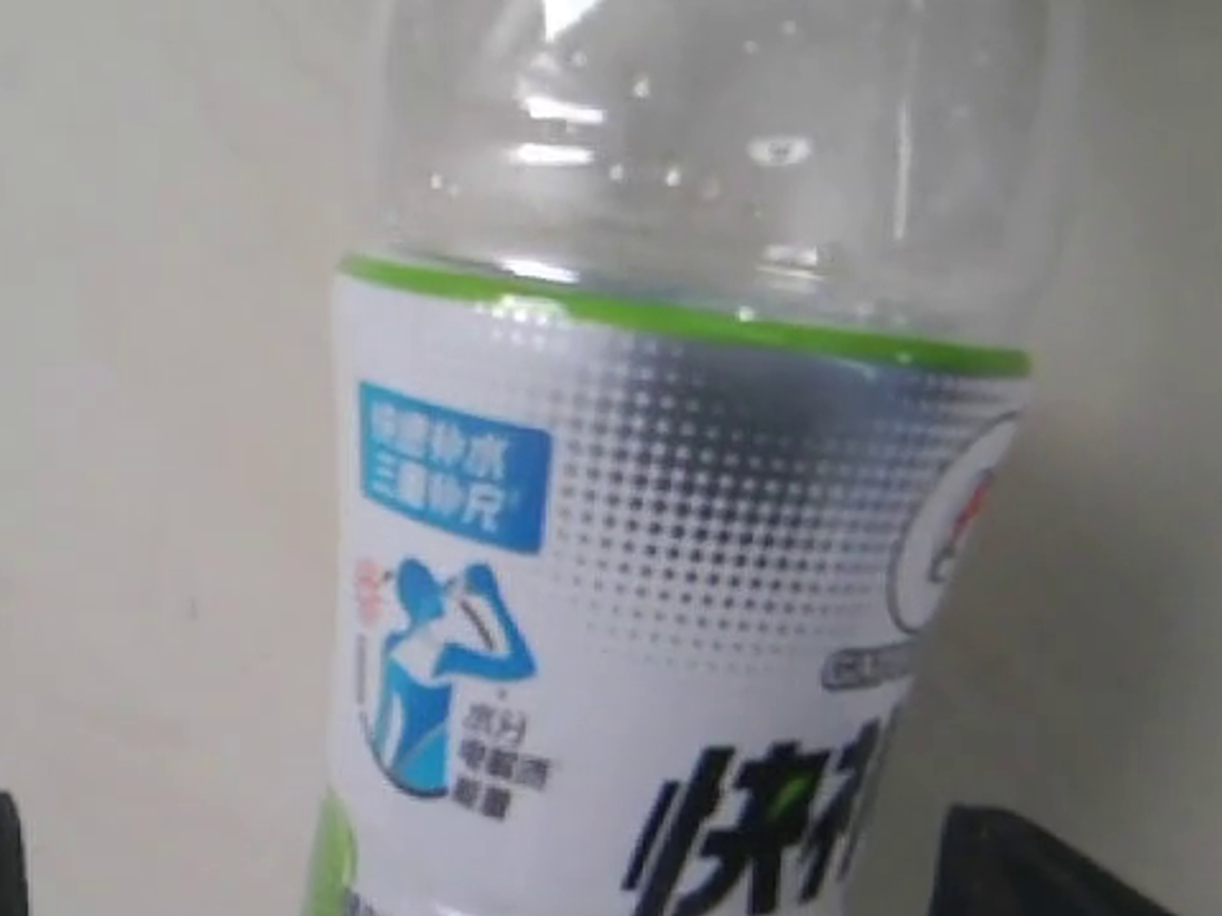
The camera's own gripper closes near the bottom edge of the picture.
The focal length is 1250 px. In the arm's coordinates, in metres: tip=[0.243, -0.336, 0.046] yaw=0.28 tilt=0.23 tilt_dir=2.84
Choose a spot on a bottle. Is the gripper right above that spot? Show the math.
Bottle: pixel (684, 299)
Going straight down, the gripper lands at: (497, 890)
Offset right in the picture: about 0.015 m
Offset up in the picture: about 0.055 m
Picture right, in the arm's axes = (cos(yaw), sin(yaw)) = (cos(0.28), sin(0.28)) = (0.961, 0.276)
Picture up, in the arm's axes = (-sin(yaw), cos(yaw)) = (-0.276, 0.961)
Move = offset right * picture right + offset up * picture up = 0.015 * (0.961, 0.276) + 0.055 * (-0.276, 0.961) = (-0.001, 0.057) m
Goal = tip + move = (0.243, -0.336) + (-0.001, 0.057) = (0.242, -0.279) m
Distance to move = sqrt((-0.001)^2 + 0.057^2) = 0.057 m
Lined up (within 0.02 m)? 0.057 >= 0.02, so no
